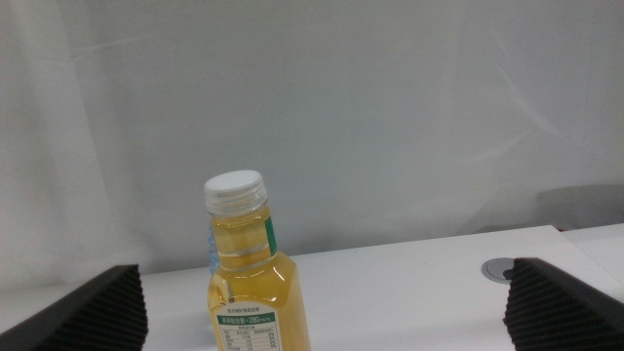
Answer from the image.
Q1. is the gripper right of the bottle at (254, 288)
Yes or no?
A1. Yes

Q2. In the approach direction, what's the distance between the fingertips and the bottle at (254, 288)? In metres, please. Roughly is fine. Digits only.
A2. 0.14

